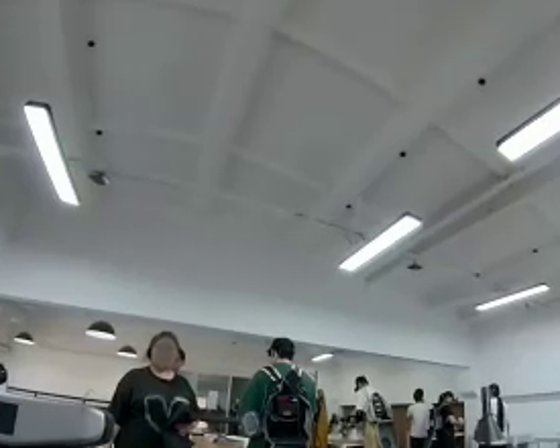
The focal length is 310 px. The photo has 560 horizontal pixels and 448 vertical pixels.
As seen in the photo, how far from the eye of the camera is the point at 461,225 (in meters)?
3.471

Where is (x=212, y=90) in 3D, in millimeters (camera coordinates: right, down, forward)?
(-614, -1227, 2914)

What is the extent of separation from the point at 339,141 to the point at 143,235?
9.296 feet

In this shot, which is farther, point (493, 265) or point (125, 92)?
point (493, 265)

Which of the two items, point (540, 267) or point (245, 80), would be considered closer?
point (245, 80)

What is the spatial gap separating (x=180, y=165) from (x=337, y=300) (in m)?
2.963

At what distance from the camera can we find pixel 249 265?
4.529 metres

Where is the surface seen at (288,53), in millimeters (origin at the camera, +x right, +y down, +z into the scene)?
(38, -1403, 2575)

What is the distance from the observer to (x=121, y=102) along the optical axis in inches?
120.13

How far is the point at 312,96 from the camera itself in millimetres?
2860

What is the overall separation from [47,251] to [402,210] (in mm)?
4662

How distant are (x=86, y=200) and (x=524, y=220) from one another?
5.798 metres

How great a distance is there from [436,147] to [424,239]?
1450 millimetres

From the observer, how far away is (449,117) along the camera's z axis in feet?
8.780

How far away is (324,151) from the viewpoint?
11.021 ft

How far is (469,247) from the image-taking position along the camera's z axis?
3.965m

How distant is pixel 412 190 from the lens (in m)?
3.535

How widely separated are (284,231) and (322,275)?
96.6 centimetres

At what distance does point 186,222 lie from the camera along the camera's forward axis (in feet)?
14.843

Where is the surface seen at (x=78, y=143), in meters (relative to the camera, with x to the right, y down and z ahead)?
(-2.282, -1.027, 3.442)

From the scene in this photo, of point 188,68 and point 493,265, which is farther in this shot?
point 493,265
